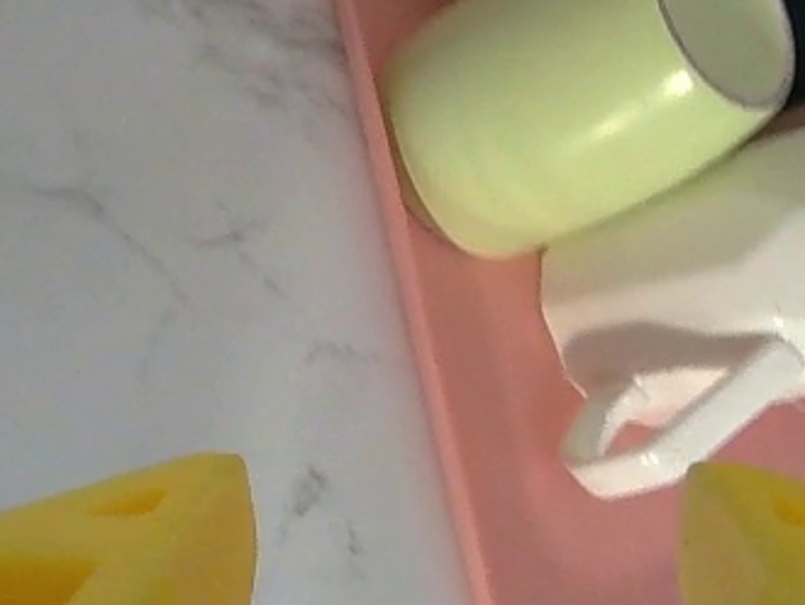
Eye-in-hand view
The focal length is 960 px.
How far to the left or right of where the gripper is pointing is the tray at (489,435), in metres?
right by 0.005 m
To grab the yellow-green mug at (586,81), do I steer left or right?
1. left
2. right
2.
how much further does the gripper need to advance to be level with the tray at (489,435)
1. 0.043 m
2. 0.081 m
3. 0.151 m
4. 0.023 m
3.
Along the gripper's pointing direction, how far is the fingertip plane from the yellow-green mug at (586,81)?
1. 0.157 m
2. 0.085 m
1.
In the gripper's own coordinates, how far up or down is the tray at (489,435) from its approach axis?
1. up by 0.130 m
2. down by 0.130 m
2.
